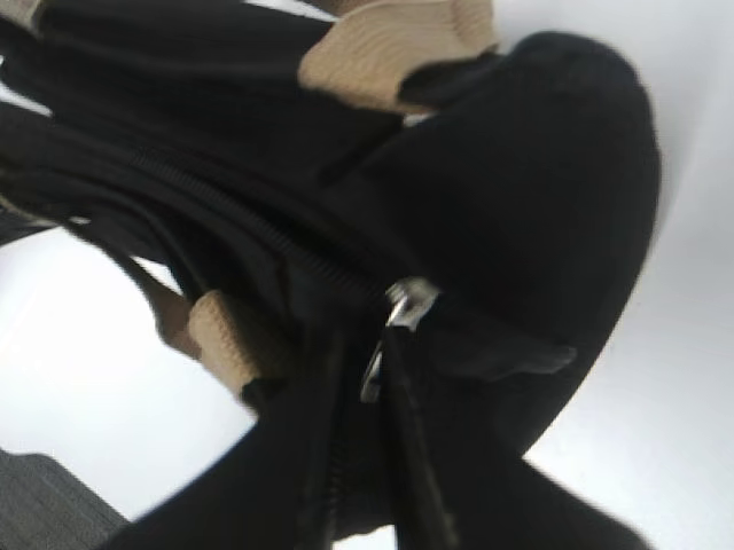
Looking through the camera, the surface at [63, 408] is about thirty-nine centimetres away.
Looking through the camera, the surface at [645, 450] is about twenty-four centimetres away.
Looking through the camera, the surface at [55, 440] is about forty centimetres away.
